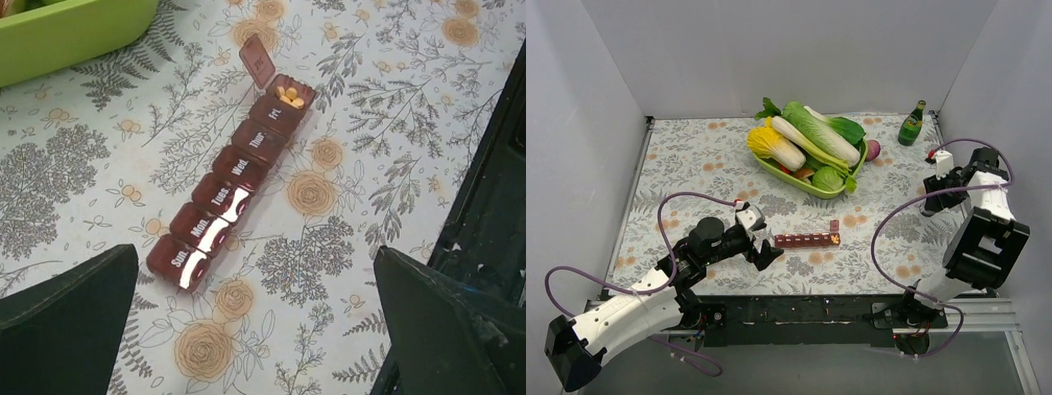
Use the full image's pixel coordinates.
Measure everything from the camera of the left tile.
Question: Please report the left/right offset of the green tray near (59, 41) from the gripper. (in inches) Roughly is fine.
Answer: 6 in to the left to line up with the green tray near (59, 41).

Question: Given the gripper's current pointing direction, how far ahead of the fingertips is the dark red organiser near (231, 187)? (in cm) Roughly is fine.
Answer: Roughly 12 cm ahead of the tips.

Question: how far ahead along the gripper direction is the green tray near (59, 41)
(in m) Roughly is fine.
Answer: 0.22 m forward.

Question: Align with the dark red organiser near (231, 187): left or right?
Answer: It's left for the dark red organiser near (231, 187).

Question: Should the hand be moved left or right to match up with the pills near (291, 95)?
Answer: Right, I think.

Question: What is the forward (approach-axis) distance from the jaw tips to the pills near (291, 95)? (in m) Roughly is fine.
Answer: Looks like 0.22 m.

